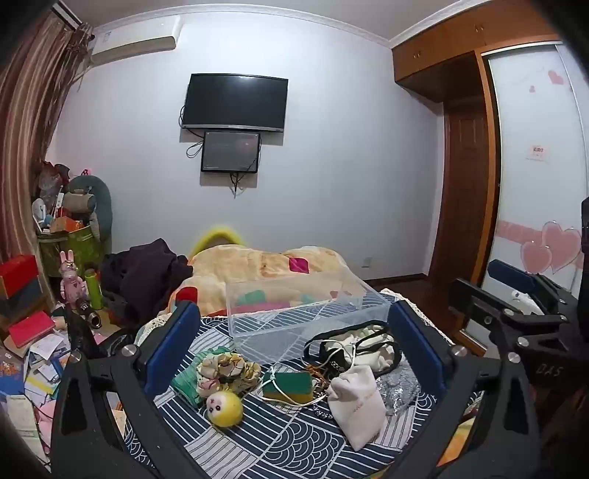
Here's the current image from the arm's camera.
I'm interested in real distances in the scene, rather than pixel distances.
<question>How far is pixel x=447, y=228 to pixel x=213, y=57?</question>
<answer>Pixel x=447, y=228 and pixel x=213, y=57 are 2.690 m apart.</answer>
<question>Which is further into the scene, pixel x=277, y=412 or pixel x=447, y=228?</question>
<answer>Of pixel x=277, y=412 and pixel x=447, y=228, the one sitting further away is pixel x=447, y=228.</answer>
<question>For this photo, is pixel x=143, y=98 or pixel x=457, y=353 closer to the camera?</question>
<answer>Comparing how far pixel x=143, y=98 and pixel x=457, y=353 are from the camera, the nearer is pixel x=457, y=353.</answer>
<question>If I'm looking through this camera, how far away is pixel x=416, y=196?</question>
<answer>Along the camera's viewing axis, pixel x=416, y=196 is 2.043 m out.</answer>
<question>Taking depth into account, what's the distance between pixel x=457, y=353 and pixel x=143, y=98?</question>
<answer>Straight-line distance, pixel x=457, y=353 to pixel x=143, y=98: 1.992 m.</answer>
